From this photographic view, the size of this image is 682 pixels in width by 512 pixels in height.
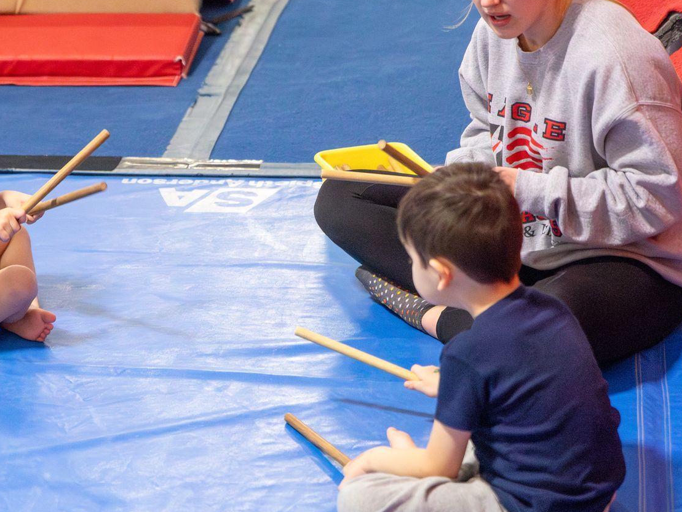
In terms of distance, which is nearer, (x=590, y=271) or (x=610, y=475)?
(x=610, y=475)

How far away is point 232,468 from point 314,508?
26cm

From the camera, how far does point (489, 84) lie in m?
4.80

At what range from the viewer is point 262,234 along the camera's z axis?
18.8 feet

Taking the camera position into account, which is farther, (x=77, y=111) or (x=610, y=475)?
(x=77, y=111)

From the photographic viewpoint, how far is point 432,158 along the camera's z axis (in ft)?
21.3

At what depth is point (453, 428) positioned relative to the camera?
340cm

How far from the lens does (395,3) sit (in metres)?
9.18

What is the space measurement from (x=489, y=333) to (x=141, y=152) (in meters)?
3.54

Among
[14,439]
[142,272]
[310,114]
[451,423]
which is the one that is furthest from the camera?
[310,114]

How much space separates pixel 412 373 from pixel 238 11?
5106 millimetres

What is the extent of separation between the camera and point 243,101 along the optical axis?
7.53 m

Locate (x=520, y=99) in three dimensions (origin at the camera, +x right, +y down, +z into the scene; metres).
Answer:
(0.36, -0.32, 4.64)

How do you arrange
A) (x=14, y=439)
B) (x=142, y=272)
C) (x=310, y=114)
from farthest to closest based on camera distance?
(x=310, y=114) > (x=142, y=272) > (x=14, y=439)

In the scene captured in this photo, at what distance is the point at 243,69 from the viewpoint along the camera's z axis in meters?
8.04

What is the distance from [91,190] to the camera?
473 centimetres

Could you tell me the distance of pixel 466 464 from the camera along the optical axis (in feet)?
12.3

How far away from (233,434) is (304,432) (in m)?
0.15

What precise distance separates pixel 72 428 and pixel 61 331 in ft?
2.22

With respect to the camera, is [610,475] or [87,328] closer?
[610,475]

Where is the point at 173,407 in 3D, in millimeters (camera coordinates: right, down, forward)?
(-325, 293, 4444)

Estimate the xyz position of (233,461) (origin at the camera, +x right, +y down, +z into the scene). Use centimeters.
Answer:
(-19, 37, 415)

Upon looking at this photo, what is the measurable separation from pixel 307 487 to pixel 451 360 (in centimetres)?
74
